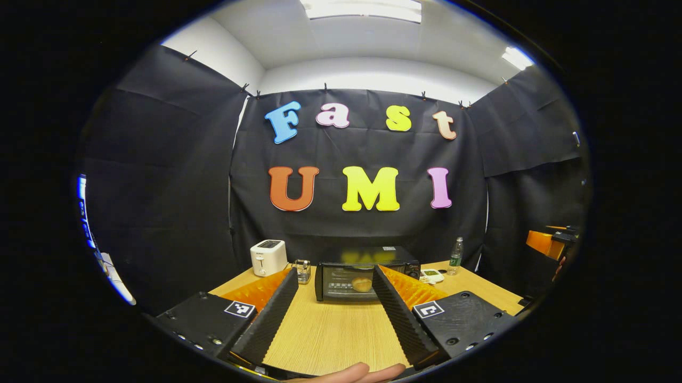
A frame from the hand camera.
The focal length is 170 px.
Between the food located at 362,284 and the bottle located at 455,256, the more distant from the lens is the bottle.
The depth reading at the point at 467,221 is 0.830 m.
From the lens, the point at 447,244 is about 0.860 m away.
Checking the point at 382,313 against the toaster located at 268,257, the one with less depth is the point at 382,313.
